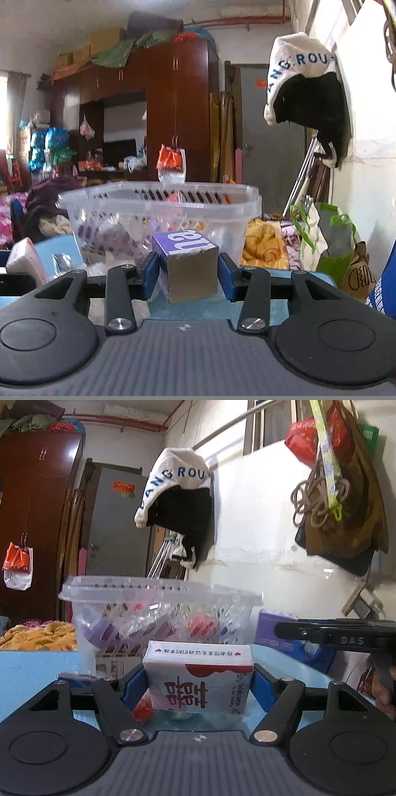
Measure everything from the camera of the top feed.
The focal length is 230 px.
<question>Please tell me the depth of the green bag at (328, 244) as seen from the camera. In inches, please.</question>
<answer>Roughly 25.0 inches.</answer>
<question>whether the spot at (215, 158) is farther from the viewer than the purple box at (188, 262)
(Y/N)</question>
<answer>Y.</answer>
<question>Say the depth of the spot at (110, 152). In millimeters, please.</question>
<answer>Its depth is about 3109 millimeters.</answer>
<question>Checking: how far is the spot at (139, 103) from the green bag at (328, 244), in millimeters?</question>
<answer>Looks like 3107 millimeters.</answer>
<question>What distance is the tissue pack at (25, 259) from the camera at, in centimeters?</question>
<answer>Roughly 13.7 centimeters from the viewpoint.</answer>
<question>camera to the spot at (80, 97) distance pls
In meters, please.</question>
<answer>Somewhere near 2.821 meters.</answer>
